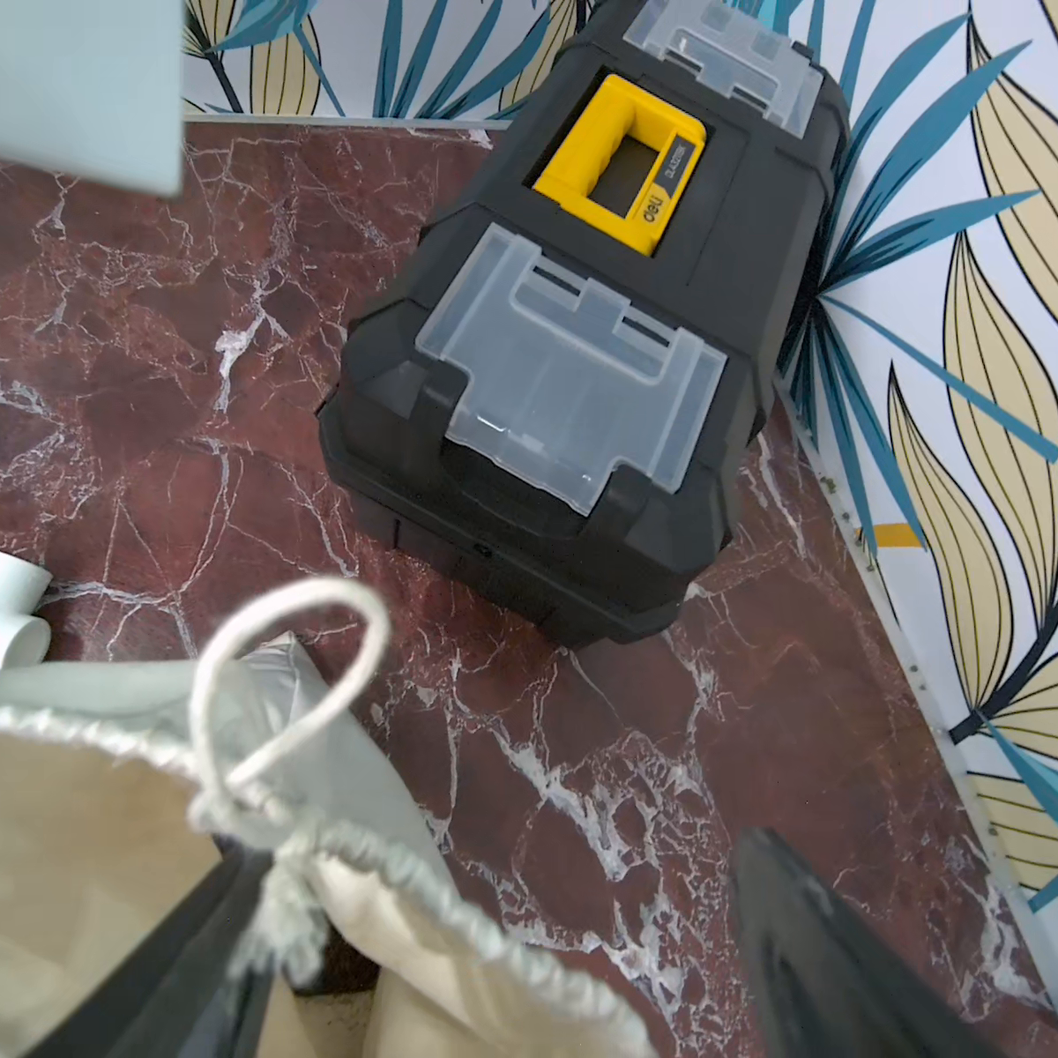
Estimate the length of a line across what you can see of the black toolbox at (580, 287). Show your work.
Actual size ≈ 18.4 cm
Edges: (445, 210), (770, 396)
Size in pixels = √((770 - 445)² + (396 - 210)²) = 374 px
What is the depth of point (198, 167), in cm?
49.7
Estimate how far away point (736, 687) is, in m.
0.43
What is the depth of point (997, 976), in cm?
39.0
